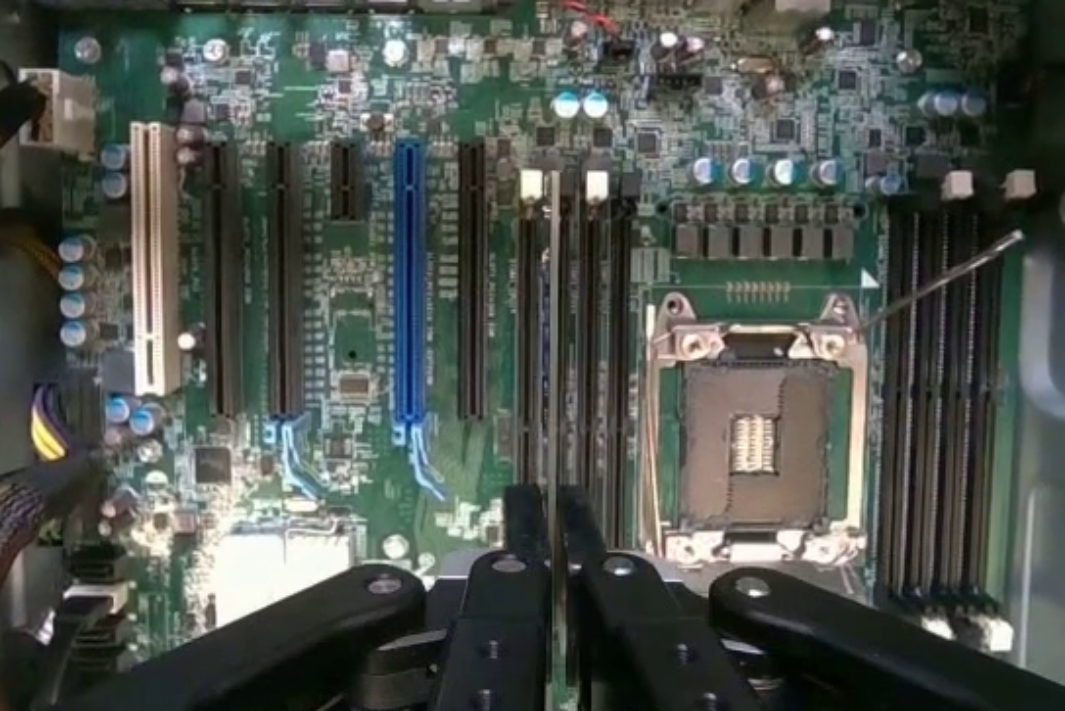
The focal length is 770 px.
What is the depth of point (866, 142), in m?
0.256
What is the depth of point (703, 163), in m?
0.246
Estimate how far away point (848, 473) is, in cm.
26.1
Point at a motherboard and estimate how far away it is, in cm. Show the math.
Pixel: (400, 267)
Opposite edges: (60, 306), (1016, 293)
Apparent size = √((1016 - 60)² + (306 - 293)²) = 956 px
True size ≈ 31.6 cm
Distance = focal length · true size / apparent size = 770 · 31.6 / 956 = 25.5 cm
